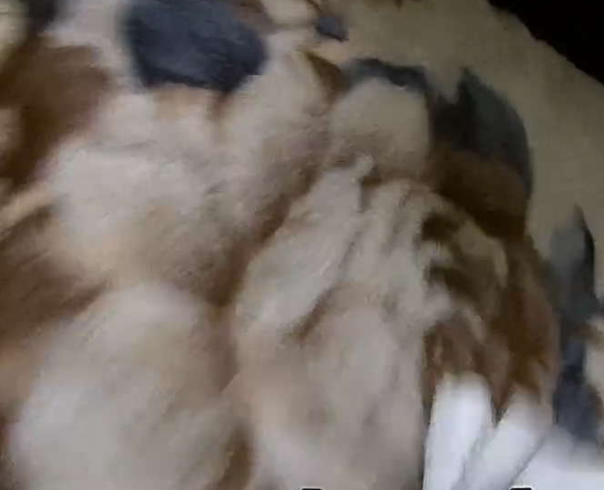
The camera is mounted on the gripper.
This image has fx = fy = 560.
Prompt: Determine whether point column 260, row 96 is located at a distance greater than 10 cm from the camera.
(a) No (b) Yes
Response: b

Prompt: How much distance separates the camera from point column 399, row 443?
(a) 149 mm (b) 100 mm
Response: a

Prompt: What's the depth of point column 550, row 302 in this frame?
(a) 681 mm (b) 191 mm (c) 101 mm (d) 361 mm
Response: b

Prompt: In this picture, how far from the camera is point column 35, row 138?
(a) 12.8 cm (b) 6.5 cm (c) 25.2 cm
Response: a

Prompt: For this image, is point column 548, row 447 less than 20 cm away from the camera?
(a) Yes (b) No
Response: a

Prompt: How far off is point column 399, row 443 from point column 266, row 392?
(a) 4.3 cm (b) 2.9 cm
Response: a

